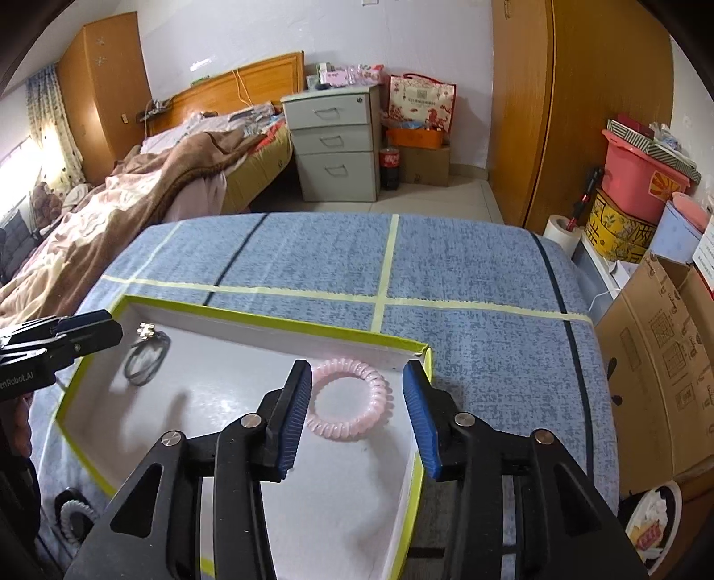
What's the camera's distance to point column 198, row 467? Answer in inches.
2.4 in.
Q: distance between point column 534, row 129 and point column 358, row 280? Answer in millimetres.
863 mm.
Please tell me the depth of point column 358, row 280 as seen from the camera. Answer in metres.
0.222 m.
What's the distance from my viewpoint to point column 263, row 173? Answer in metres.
1.004 m.
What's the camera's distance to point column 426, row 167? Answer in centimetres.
130.4 cm.
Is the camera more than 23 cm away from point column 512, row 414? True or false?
False.
